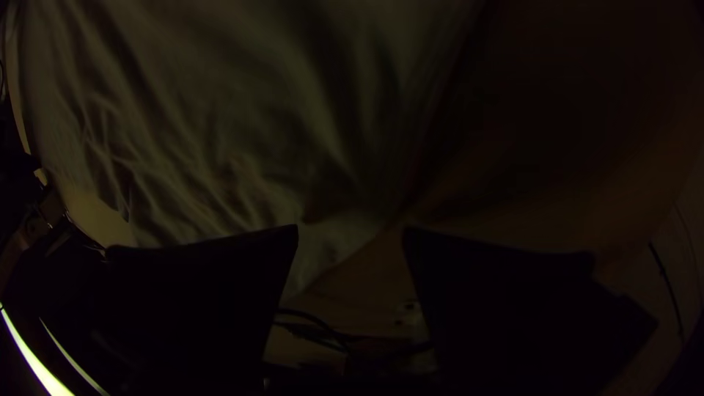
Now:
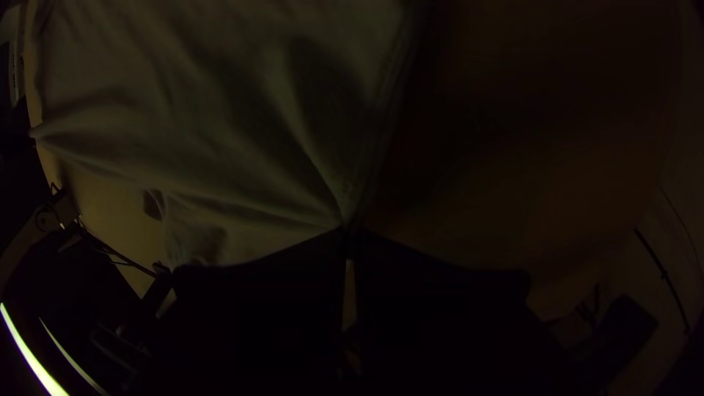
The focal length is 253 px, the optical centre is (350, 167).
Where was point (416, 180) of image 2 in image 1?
[474, 191]
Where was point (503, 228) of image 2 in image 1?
[550, 240]
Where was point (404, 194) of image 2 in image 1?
[456, 208]
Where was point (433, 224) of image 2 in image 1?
[482, 239]
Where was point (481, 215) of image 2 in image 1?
[534, 229]
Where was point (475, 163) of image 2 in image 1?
[544, 172]
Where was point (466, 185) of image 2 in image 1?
[529, 197]
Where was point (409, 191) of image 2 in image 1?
[463, 204]
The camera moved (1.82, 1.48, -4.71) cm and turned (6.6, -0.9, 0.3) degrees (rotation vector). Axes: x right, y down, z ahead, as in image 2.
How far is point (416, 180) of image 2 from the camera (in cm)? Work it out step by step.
In image 1: (474, 191)
Lens distortion: too large to triangulate
Depth ≈ 14.8 cm
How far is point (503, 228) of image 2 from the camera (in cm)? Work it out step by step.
In image 1: (550, 240)
Lens distortion: too large to triangulate
Depth ≈ 15.8 cm
